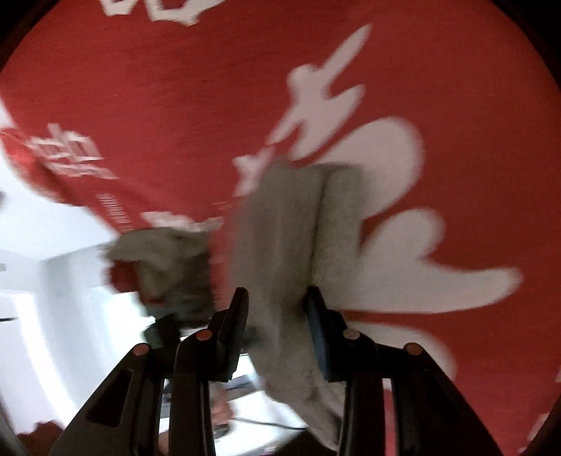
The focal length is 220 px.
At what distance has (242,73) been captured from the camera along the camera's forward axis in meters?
0.195

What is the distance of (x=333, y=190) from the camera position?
0.131 metres

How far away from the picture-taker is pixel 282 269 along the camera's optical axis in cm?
12.6

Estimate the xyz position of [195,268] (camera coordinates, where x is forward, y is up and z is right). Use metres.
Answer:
(0.922, -0.136, -0.362)

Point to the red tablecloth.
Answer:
[175,88]

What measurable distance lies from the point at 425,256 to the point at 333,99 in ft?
0.433

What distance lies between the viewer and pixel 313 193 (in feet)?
0.414

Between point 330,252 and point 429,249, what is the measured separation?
0.063m

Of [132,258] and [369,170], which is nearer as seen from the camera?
[369,170]

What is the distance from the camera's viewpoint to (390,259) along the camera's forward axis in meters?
0.113

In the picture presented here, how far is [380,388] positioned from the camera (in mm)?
52

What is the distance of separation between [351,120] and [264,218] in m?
0.093

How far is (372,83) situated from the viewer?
10.4cm

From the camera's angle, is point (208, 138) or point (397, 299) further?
point (208, 138)

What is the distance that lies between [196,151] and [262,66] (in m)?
0.212

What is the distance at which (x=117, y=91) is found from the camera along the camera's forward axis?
0.617 feet

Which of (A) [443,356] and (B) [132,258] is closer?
(A) [443,356]

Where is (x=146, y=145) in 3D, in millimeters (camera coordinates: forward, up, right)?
(320, 172, -240)
